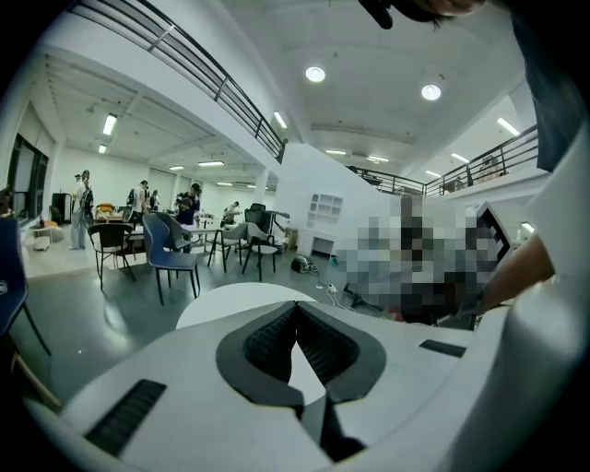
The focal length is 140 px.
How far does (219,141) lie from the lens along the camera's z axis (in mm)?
2785

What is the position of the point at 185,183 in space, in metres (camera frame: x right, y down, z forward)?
(-4.984, -2.242, 5.214)

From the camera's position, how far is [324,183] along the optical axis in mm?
4429

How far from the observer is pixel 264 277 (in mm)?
2238

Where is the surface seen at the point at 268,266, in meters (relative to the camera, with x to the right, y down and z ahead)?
(-0.531, 0.674, 2.710)

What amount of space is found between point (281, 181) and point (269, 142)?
141.6 centimetres

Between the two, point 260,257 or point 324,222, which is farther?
point 324,222

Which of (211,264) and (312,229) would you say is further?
(312,229)

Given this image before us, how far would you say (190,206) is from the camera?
249.0 centimetres

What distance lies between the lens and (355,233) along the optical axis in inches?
164.89

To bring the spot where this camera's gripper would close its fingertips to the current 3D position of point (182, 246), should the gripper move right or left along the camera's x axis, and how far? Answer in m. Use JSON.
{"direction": "left", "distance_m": 1.443}

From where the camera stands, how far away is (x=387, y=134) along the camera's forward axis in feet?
17.47

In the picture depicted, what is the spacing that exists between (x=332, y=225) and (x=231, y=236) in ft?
10.45

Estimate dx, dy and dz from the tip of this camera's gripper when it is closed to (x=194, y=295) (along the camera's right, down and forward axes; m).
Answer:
(-1.006, 0.569, 1.039)

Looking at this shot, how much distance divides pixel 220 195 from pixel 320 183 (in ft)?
15.96

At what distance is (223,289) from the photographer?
20.28 inches

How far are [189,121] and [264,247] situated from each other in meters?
3.14

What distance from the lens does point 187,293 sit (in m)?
1.28

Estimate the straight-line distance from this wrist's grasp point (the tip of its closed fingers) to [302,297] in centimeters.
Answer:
54.8

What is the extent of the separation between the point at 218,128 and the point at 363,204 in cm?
429.3

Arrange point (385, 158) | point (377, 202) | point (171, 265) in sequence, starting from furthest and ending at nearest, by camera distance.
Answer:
point (385, 158)
point (377, 202)
point (171, 265)

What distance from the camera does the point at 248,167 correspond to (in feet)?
14.99

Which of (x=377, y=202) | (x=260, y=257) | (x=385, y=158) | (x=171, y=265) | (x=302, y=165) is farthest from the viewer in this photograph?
(x=385, y=158)

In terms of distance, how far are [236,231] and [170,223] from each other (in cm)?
93.9

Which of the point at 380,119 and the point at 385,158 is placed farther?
the point at 385,158

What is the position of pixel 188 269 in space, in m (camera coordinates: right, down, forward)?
(-0.962, 0.330, 1.060)

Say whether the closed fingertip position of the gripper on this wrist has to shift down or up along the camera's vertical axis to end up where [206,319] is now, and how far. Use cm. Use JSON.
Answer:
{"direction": "down", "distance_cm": 20.7}
